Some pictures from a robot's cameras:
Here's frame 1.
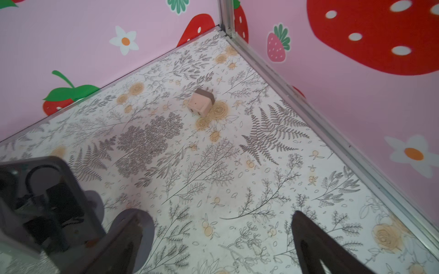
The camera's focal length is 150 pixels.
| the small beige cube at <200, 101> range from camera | 30 cm |
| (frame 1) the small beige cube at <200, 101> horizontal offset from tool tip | left 3 cm |
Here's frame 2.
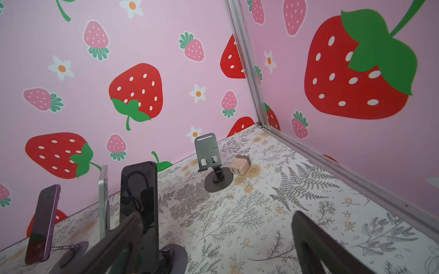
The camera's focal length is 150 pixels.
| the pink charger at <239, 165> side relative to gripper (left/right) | right |
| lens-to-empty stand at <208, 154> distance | 38 cm |
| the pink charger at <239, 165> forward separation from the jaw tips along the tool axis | 25 cm |
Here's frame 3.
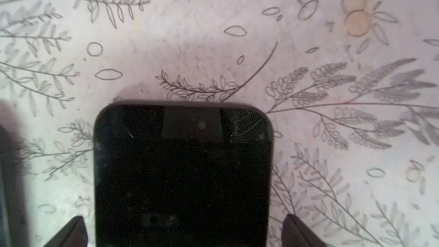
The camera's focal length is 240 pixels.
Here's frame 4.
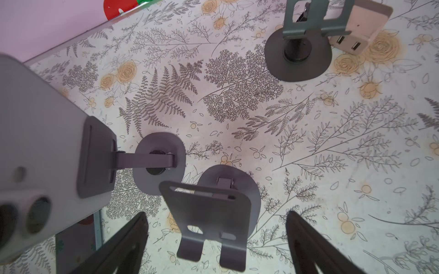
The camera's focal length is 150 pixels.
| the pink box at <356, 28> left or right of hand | right |
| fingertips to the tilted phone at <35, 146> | left 8 cm; up 5 cm; forward 0 cm |
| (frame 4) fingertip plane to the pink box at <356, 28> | 14 cm |
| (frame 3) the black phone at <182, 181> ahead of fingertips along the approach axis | 1 cm |
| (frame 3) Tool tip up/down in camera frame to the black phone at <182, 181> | up |
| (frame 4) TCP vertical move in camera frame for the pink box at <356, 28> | up |
